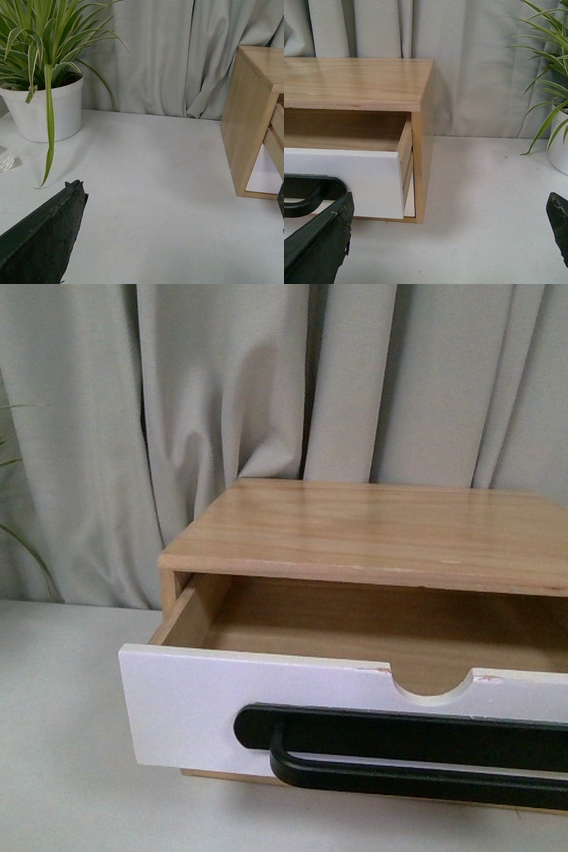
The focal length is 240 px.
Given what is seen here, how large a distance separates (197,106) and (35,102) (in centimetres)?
38.4

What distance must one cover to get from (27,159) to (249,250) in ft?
1.415

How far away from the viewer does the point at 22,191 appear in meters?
0.413

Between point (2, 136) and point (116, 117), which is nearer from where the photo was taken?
point (2, 136)

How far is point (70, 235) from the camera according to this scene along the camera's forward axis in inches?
3.44

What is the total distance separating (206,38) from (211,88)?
0.118m

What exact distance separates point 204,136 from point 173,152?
0.359 ft

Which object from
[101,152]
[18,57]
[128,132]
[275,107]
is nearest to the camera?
[275,107]

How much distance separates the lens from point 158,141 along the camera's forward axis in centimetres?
55.6

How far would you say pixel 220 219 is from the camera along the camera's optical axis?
1.201 feet

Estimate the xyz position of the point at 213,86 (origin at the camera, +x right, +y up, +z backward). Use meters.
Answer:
(0.172, 0.134, -0.562)

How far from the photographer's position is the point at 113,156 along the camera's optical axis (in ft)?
1.648

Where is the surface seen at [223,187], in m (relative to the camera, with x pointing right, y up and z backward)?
(0.151, -0.084, -0.426)

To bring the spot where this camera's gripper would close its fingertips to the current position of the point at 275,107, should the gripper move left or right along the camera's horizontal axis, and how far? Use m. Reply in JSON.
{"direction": "right", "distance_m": 0.165}

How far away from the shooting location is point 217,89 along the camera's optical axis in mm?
581

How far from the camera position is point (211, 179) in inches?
17.42

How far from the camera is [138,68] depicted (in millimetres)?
599

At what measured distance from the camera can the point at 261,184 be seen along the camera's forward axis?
38.1 cm

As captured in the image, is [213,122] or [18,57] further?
[213,122]

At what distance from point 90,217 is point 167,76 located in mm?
389

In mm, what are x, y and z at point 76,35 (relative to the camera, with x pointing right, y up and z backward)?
(-111, 180, -409)

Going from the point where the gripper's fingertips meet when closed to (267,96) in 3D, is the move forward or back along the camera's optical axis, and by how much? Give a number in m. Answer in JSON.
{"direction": "forward", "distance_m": 0.210}

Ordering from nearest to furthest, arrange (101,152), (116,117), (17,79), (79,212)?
(79,212) < (17,79) < (101,152) < (116,117)

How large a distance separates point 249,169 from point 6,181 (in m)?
0.420

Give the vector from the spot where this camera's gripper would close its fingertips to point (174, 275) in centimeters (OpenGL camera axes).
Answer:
(2.5, -15.1, -19.5)

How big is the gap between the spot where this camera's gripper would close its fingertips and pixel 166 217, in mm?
290
